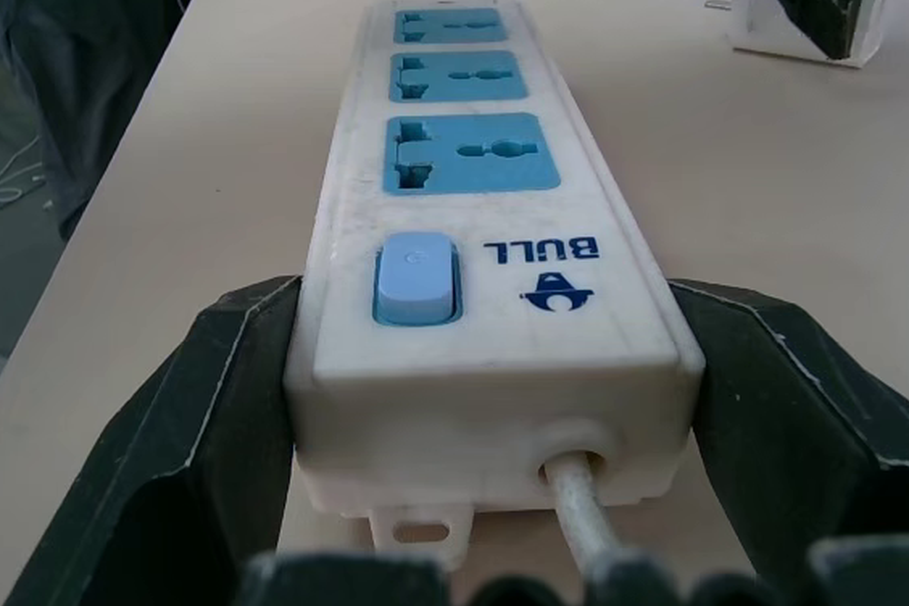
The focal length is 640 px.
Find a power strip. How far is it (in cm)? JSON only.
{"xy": [490, 327], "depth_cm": 8.4}
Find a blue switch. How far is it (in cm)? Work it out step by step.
Position in the image: (418, 290)
Edges: (377, 278), (455, 278)
Span in pixels = 455 - 377 = 78 px
Physical span ≈ 1.1 cm
Distance = focal length · physical span / span in pixels = 640 · 1.1 / 78 = 9.0 cm
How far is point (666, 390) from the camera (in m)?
0.080
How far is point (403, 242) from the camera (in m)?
0.093
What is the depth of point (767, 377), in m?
0.069
